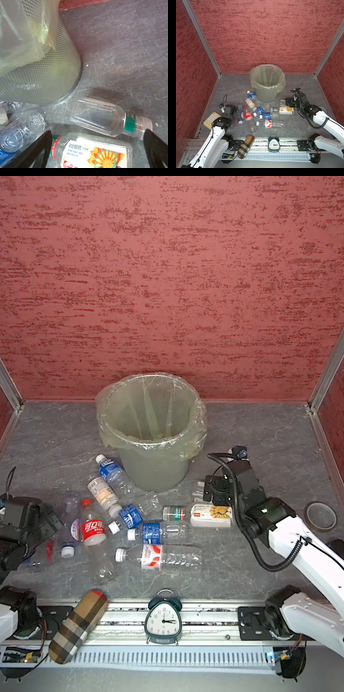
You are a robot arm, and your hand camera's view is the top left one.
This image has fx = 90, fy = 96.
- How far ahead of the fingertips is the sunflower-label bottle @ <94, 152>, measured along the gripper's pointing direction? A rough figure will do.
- About 3 centimeters.
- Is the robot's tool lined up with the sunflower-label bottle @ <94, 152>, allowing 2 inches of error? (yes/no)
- No
